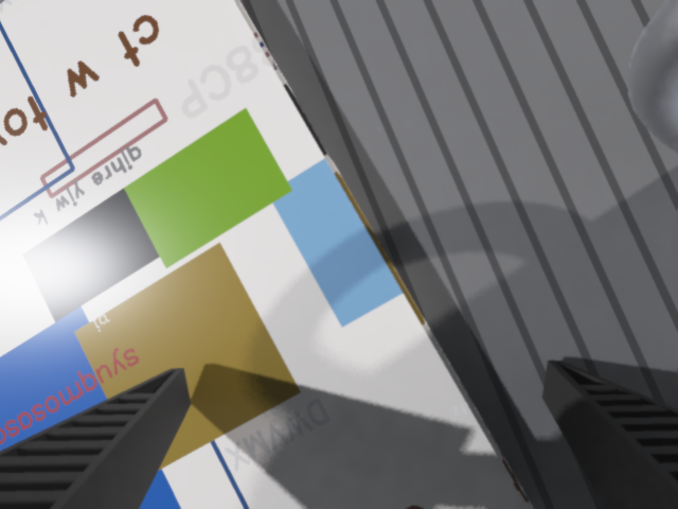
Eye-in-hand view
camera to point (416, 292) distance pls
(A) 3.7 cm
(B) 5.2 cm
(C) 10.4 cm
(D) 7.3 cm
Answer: C
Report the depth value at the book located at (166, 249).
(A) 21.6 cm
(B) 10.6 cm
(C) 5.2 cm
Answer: B
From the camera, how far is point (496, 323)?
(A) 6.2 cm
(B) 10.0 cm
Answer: B
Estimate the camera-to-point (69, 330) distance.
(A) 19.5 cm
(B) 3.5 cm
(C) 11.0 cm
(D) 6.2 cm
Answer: C
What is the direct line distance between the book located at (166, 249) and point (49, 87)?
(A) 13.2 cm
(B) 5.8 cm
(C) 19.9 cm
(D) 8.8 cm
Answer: B
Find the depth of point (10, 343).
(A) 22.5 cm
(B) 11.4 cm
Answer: B
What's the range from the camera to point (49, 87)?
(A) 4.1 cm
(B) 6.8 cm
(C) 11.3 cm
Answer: C
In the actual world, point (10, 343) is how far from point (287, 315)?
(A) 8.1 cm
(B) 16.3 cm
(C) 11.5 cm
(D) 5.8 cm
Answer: A
